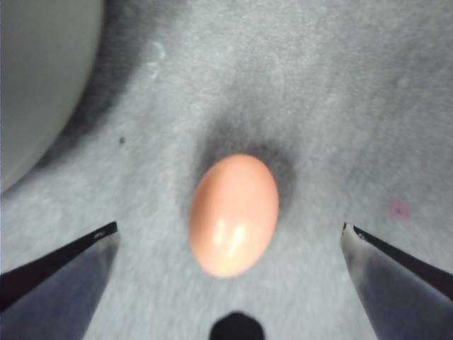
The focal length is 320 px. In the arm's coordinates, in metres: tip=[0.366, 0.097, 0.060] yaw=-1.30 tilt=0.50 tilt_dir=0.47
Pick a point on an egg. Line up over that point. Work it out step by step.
Egg: at (233, 214)
Where the gripper would land: (234, 228)
Gap right in the picture ≈ -0.001 m
Gap up in the picture ≈ 0.005 m
Picture right, in the arm's axes = (cos(yaw), sin(yaw)) = (cos(-1.30), sin(-1.30)) = (0.267, -0.964)
Picture up, in the arm's axes = (-sin(yaw), cos(yaw)) = (0.964, 0.267)
Move = gap right · picture right + gap up · picture up = -0.001 · (0.267, -0.964) + 0.005 · (0.964, 0.267) = (0.005, 0.002) m
Target = tip + move = (0.366, 0.097) + (0.005, 0.002) = (0.371, 0.099) m
Length of the move = √(0.005² + 0.002²) = 0.005 m
Already lined up (within 0.02 m)? 0.005 < 0.02, so yes
